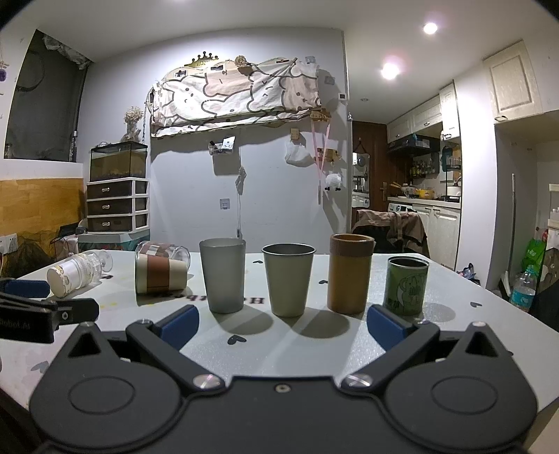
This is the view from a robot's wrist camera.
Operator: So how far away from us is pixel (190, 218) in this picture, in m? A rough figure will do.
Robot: 1.4
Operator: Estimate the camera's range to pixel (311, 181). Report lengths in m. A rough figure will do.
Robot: 1.3
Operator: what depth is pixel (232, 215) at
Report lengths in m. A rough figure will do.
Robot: 1.4
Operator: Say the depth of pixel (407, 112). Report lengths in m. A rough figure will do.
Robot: 2.5
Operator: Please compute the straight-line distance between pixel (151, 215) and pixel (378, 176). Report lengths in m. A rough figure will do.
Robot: 3.0
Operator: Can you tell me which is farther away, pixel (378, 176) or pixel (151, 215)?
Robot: pixel (378, 176)
